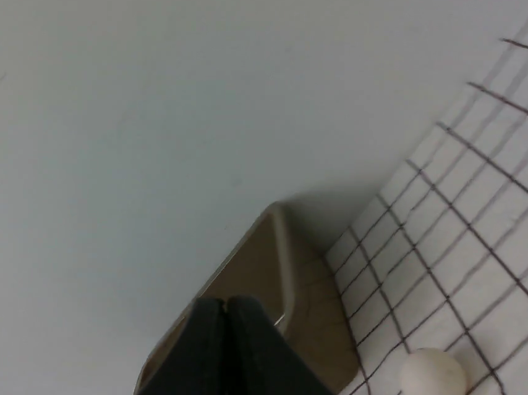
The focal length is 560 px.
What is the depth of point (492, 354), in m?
0.378
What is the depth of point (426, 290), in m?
0.479
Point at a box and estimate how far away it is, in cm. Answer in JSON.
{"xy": [295, 289], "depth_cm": 48.4}
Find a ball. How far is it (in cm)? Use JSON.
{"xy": [433, 377], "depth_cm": 40.5}
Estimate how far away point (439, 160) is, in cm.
57.8
